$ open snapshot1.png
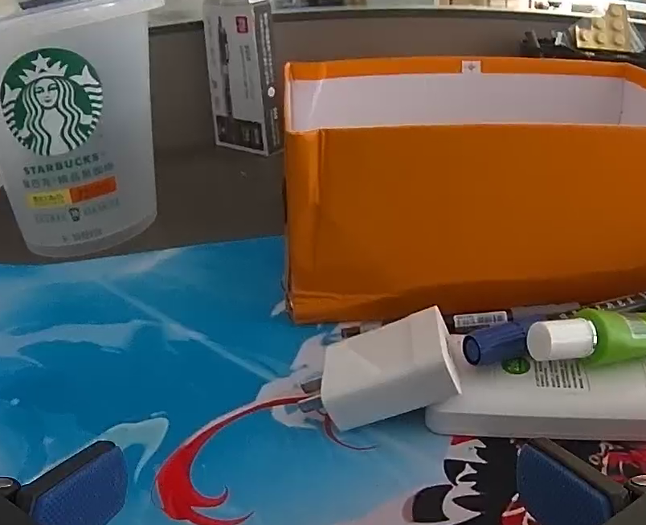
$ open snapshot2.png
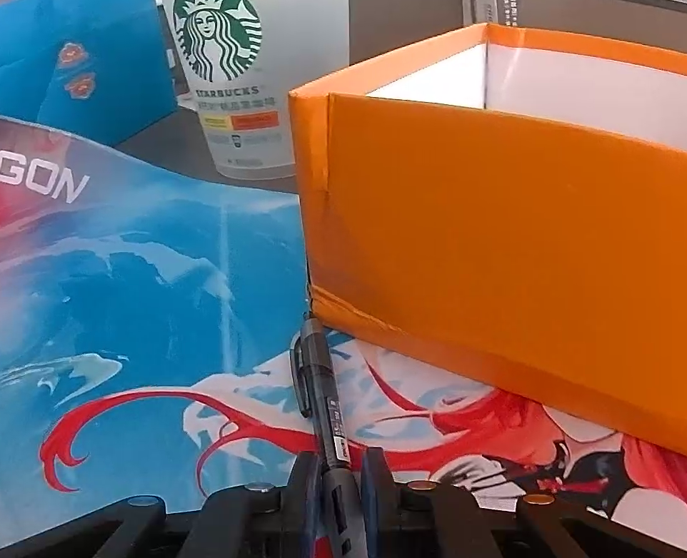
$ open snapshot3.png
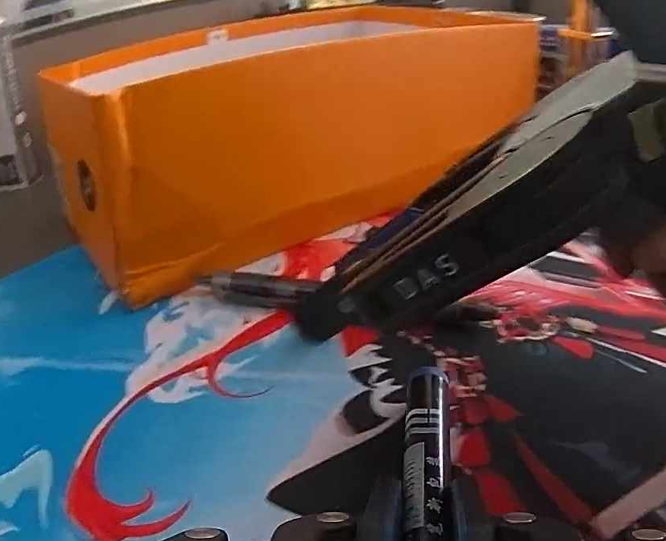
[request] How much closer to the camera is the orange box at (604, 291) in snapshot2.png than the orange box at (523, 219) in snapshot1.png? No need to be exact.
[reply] 6 in
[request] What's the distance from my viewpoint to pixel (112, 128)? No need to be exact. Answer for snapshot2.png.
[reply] approximately 21 in
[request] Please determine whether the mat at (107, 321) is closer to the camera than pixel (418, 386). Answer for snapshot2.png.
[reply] no
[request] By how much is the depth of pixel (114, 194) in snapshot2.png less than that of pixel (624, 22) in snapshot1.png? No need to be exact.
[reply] 7 in
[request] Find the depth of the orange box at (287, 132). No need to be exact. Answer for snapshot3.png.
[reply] approximately 11 in
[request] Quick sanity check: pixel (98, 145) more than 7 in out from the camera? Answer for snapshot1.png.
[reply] yes
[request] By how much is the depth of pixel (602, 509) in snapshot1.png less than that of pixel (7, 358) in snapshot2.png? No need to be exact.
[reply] 6 in
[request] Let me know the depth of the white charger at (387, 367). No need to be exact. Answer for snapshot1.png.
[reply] approximately 9 in
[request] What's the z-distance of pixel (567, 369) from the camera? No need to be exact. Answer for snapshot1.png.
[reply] approximately 9 in
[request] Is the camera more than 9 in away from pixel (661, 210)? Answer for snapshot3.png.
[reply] no
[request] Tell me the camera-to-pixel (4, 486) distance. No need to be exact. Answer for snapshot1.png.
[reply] approximately 4 in
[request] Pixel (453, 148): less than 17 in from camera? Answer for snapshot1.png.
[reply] yes
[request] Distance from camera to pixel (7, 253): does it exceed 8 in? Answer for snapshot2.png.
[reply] yes
